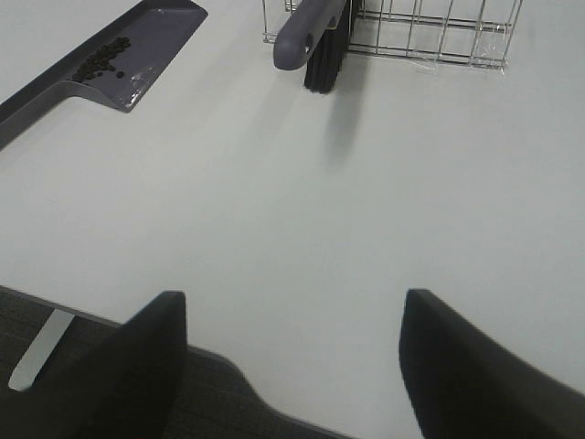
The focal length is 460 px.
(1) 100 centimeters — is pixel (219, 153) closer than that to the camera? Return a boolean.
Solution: True
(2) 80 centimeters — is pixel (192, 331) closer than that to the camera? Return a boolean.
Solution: True
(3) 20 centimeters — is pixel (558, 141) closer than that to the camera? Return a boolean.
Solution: False
